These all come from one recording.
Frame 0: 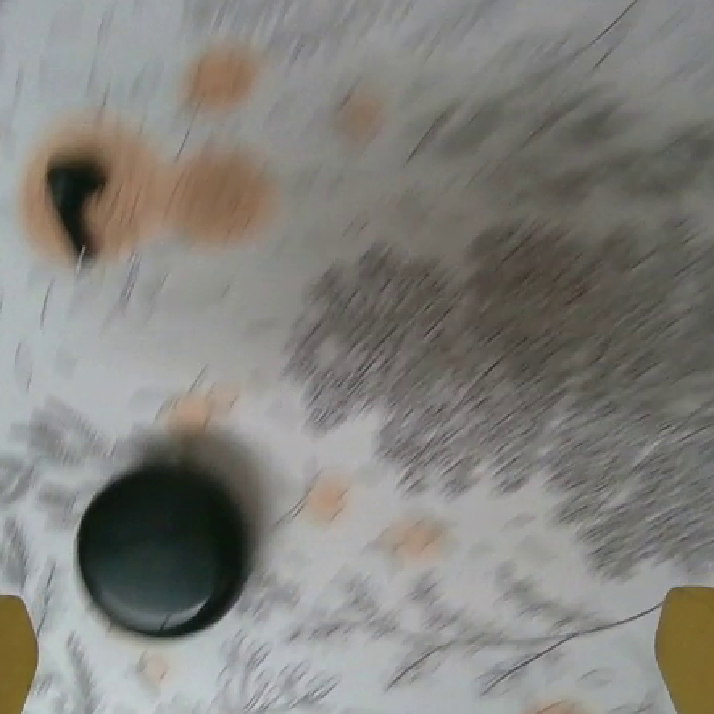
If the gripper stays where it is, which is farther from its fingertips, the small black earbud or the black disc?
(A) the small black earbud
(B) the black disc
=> (A) the small black earbud
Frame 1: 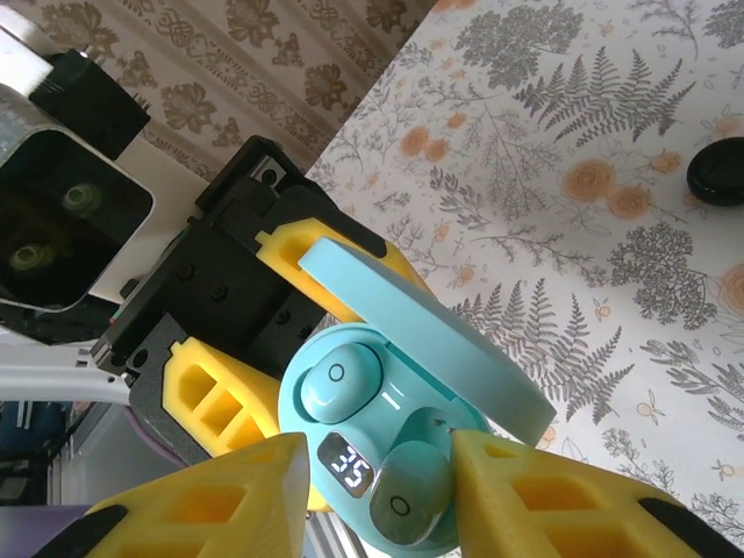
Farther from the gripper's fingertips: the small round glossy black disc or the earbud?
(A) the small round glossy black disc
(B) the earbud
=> (A) the small round glossy black disc
